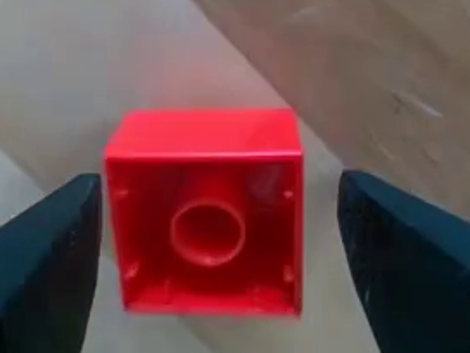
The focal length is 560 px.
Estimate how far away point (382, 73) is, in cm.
10.5
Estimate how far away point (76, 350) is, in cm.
8.9
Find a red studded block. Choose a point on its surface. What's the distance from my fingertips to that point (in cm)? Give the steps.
Where the fingertips would meet: at (228, 195), depth ≈ 10.9 cm
Red studded block: at (203, 165), depth ≈ 9.4 cm
Ahead = object depth − fingertip depth = 9.4 − 10.9 = -1.5 cm
Right of the fingertips ≈ -0.6 cm
Down from the fingertips ≈ -0.7 cm
Straight-line distance = √(ahead² + right² + down²) = √((-1.5)² + (-0.6)² + (-0.7)²) = 1.8 cm
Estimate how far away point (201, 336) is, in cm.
13.4
